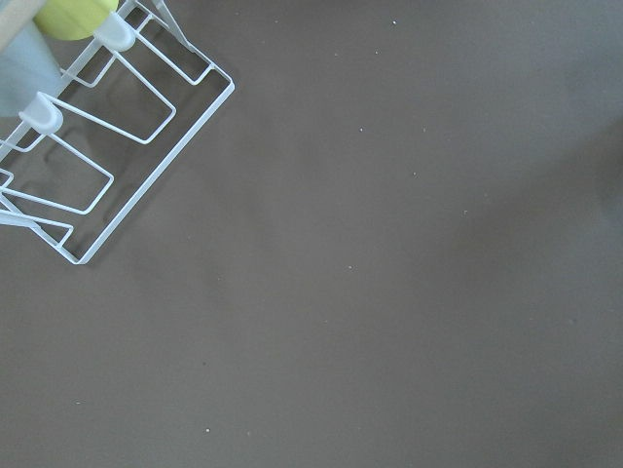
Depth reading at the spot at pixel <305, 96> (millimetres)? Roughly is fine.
436 millimetres
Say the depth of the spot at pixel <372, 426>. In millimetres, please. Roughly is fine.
419 millimetres
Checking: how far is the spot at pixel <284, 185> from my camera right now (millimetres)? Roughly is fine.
432 millimetres
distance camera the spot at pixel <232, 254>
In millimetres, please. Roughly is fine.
428 millimetres
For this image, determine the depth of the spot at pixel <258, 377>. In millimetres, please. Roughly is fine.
422 millimetres
